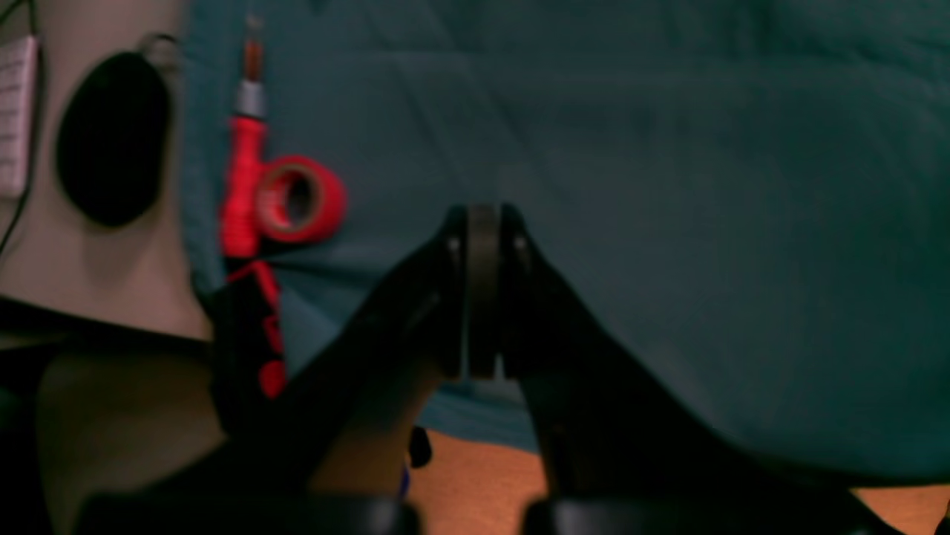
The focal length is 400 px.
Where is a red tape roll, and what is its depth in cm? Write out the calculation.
Location: (292, 224)
Edges: (257, 199), (345, 199)
Span in pixels = 345 - 257 = 88 px
True span ~ 4.9 cm
Distance = focal length * true span / span in pixels = 400 * 4.9 / 88 = 22.3 cm
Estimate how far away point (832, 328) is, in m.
0.167
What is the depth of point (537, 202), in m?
0.199
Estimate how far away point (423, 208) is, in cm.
21.4
